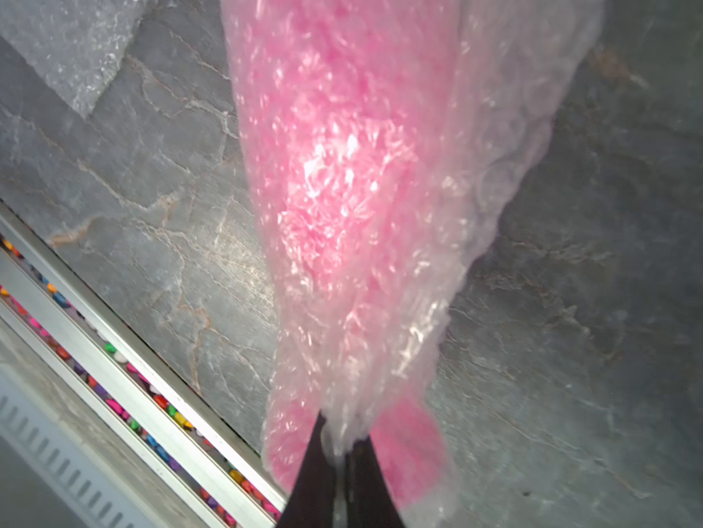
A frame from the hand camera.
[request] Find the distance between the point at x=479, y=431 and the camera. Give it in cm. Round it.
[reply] 19 cm.
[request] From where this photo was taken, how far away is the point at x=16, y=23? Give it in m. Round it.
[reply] 0.17 m.
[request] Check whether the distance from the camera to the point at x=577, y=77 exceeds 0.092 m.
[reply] Yes.
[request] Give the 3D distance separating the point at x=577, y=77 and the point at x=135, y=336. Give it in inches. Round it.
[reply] 12 in.
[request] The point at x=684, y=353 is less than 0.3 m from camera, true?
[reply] Yes.
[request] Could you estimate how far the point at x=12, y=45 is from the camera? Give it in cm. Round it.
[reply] 18 cm.
